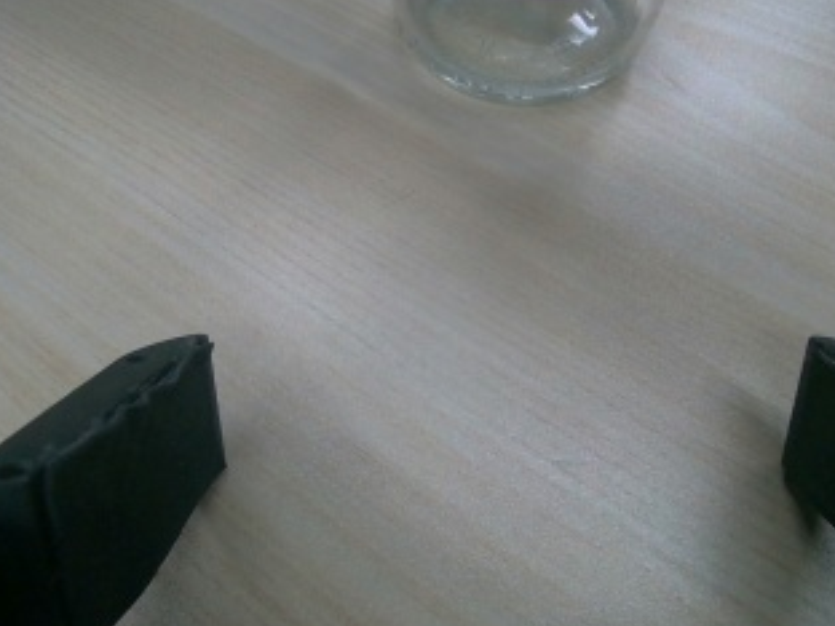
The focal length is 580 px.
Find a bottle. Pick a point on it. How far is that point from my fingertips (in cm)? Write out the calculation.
Where the fingertips would meet: at (492, 346), depth ≈ 11.2 cm
Bottle: at (520, 46), depth ≈ 14.2 cm
Ahead = object depth − fingertip depth = 14.2 − 11.2 = 3.0 cm
Right of the fingertips ≈ 0.9 cm
Down from the fingertips ≈ -7.2 cm
Total distance = √(ahead² + right² + down²) = √(3.0² + 0.9² + (-7.2)²) = 7.9 cm
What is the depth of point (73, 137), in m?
0.131
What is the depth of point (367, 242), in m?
0.118
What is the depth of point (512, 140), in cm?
13.0
